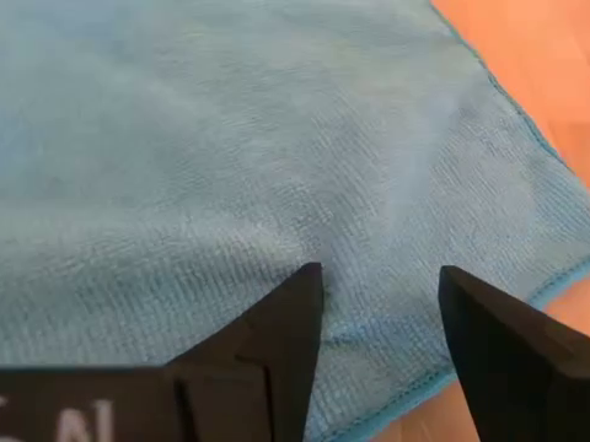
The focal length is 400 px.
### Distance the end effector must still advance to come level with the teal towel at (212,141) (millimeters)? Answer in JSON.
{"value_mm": 26}

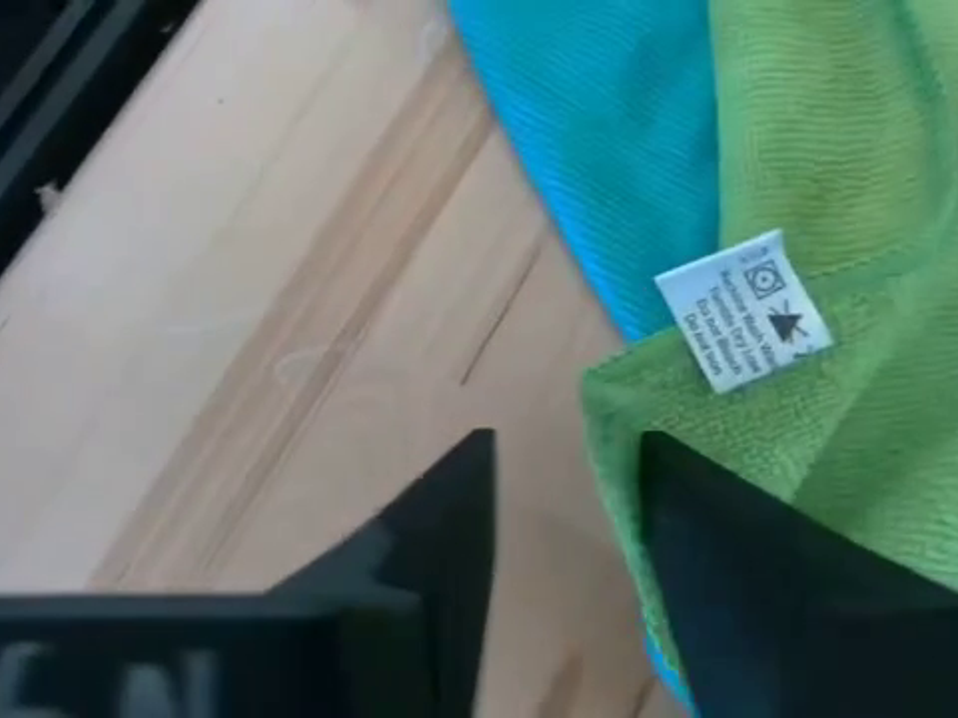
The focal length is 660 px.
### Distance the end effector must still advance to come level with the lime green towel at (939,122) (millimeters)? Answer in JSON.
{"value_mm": 51}

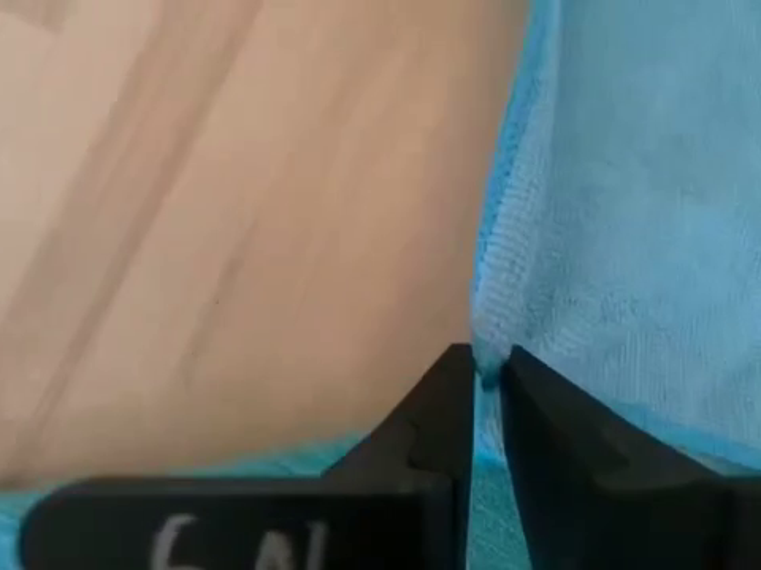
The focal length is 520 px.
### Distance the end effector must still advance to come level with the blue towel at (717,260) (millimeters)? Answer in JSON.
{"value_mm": 44}

